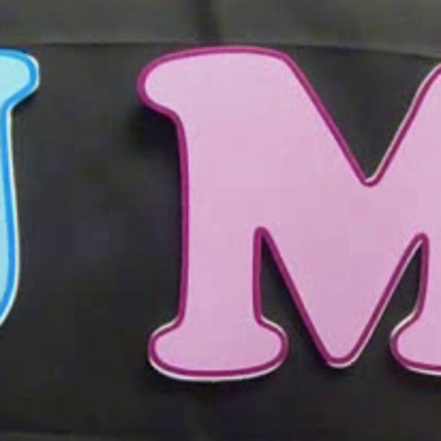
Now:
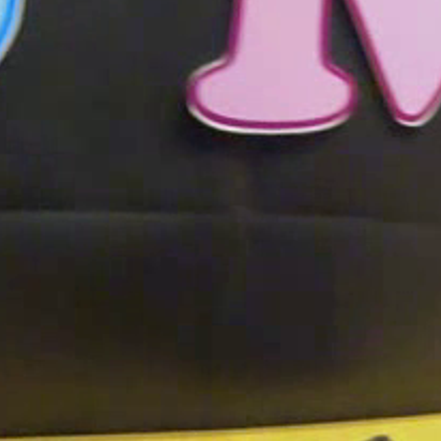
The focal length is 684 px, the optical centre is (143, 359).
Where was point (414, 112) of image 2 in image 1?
[342, 355]
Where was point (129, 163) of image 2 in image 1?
[109, 397]
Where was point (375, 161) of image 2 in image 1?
[312, 397]
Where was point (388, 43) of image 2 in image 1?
[314, 296]
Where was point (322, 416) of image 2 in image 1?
out of view
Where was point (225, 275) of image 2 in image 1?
out of view
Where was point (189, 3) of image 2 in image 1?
[148, 270]
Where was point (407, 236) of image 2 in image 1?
out of view
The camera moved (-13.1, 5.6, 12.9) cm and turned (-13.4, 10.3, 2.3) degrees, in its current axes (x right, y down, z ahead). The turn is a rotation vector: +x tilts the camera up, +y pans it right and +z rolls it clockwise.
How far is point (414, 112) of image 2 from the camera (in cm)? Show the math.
Match in image 1: (342, 355)
Lens distortion: too large to triangulate
Estimated depth ≈ 44.2 cm
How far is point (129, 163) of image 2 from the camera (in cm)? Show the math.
Match in image 1: (109, 397)
Lens distortion: too large to triangulate
Estimated depth ≈ 46.3 cm
